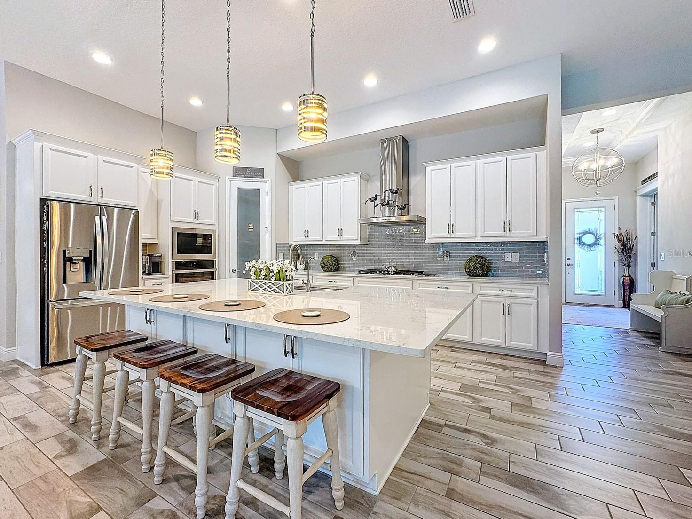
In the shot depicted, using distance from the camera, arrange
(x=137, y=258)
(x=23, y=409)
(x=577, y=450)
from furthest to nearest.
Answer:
(x=137, y=258) > (x=23, y=409) > (x=577, y=450)

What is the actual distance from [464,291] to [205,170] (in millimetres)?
4319

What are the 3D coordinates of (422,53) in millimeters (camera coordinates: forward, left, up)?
(3173, -751, 2026)

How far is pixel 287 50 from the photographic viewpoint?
3097 mm

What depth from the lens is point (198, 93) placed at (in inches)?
156

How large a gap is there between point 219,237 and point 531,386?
4416 millimetres

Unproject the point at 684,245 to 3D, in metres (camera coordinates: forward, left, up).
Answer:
(4.65, -4.68, 0.20)

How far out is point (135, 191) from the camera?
12.9ft

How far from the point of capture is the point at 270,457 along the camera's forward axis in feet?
6.12

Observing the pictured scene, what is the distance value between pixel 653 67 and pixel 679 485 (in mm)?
3784

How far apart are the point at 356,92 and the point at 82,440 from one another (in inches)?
163

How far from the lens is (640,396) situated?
2712mm

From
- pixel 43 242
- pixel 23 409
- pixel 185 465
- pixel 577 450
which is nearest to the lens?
pixel 185 465

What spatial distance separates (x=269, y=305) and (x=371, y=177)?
3569mm

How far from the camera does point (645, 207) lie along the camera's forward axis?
6.80 metres

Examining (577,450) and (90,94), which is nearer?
(577,450)

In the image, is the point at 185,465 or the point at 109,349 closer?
the point at 185,465

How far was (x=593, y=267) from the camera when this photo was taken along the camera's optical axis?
750 centimetres

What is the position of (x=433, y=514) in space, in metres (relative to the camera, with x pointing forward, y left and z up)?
(1.49, -0.39, -1.13)

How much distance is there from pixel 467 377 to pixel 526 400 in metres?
0.56

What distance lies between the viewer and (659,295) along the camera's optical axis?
4618mm

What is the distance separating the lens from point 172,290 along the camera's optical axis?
8.41ft

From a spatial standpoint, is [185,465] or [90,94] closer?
[185,465]
